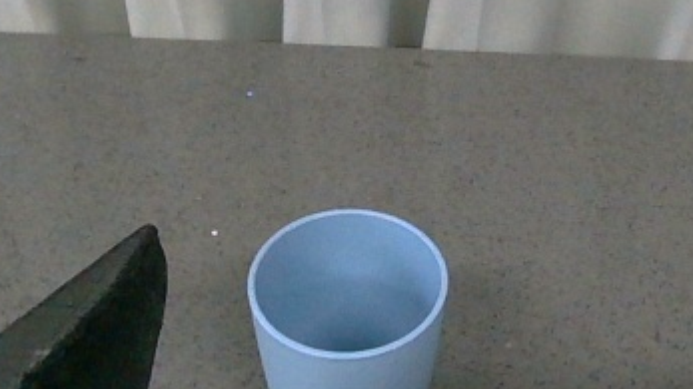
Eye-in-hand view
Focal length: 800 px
### Compute the x-y correction (end-effector frame, no approach) needed to point the gripper at the blue cup. No need to be exact.
Left: 4 cm; down: 19 cm

### Tell me how much farther the gripper must advance to line up with the blue cup. No need to be exact.
20 cm

